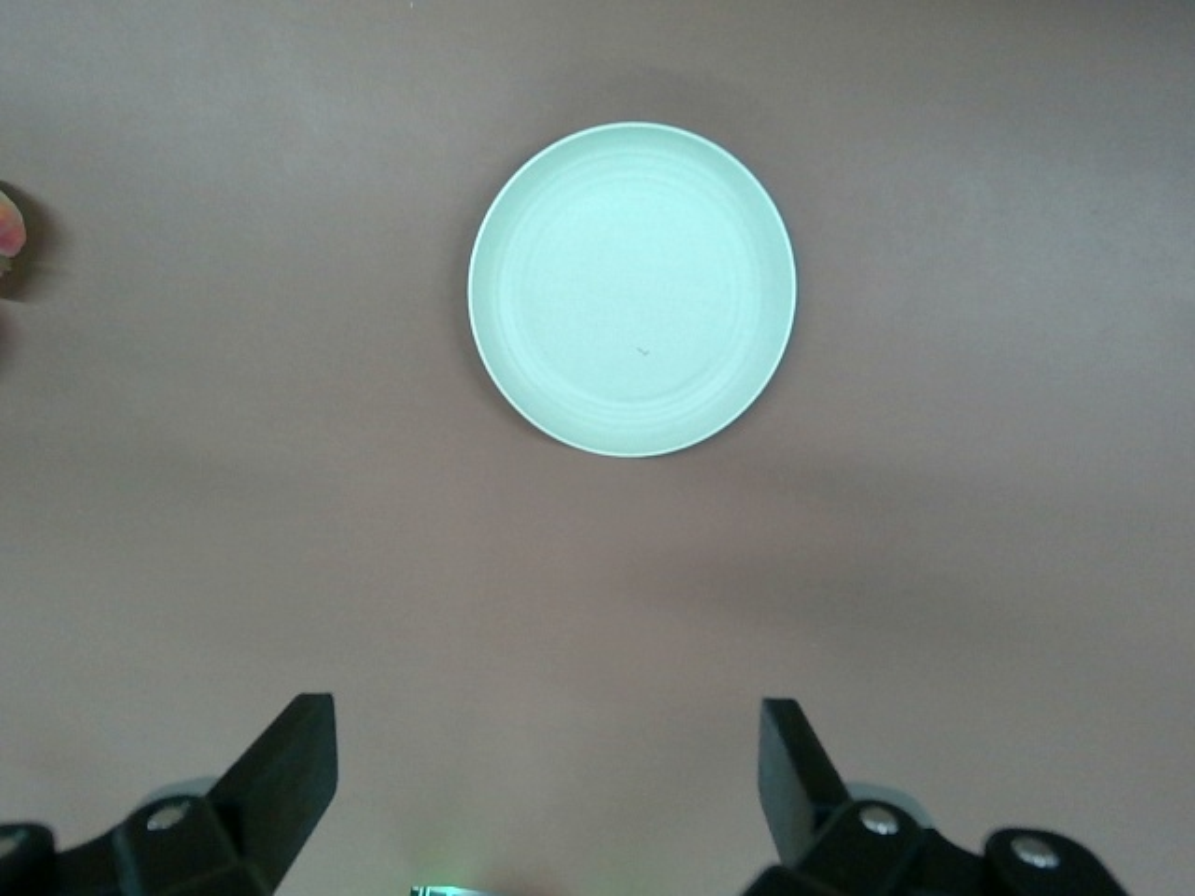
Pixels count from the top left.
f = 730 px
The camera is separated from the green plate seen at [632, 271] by 51 cm.
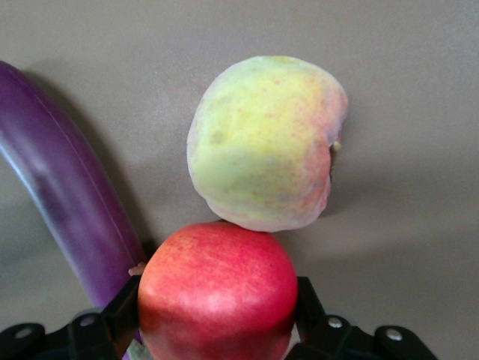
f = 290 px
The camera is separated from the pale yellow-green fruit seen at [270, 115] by 10 cm.
